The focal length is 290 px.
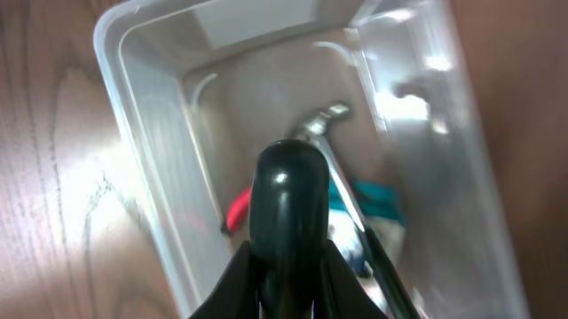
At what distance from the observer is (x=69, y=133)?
24.6 centimetres

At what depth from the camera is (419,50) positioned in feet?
0.842

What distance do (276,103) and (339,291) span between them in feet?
0.675

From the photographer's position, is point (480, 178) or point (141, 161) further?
point (480, 178)

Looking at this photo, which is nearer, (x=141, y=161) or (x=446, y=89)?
(x=141, y=161)

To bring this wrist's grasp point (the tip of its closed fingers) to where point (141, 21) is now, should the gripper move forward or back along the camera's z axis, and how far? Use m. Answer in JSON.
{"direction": "forward", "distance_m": 0.057}

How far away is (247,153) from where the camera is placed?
253 millimetres

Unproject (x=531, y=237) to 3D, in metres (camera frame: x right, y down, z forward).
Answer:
(0.236, 0.075, 0.269)

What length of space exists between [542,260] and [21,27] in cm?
51.0

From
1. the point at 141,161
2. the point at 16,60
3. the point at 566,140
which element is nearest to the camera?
the point at 141,161

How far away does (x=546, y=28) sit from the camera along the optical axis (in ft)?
0.855

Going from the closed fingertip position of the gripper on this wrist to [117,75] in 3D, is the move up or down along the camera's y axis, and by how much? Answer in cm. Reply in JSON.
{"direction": "up", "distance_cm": 8.0}

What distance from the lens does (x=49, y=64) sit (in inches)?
9.55

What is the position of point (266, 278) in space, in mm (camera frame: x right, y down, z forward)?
(-4, 33, 78)

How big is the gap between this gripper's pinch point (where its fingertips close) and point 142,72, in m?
0.161

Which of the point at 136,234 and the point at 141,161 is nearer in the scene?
the point at 141,161

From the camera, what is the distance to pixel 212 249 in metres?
0.255

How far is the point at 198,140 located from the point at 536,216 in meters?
0.321

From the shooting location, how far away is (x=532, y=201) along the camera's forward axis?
26.7cm

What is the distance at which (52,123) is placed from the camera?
0.245m

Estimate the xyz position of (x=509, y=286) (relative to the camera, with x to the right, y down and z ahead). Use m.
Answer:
(0.217, 0.122, 0.271)

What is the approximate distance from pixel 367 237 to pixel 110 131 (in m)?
0.233

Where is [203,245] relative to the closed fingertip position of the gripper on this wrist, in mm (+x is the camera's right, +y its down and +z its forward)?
(-69, 43, 160)

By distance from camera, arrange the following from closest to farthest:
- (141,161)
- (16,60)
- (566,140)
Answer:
(141,161)
(16,60)
(566,140)

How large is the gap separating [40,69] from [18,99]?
3.2 centimetres

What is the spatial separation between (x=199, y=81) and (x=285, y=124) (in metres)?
0.084

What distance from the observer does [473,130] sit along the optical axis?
262 mm
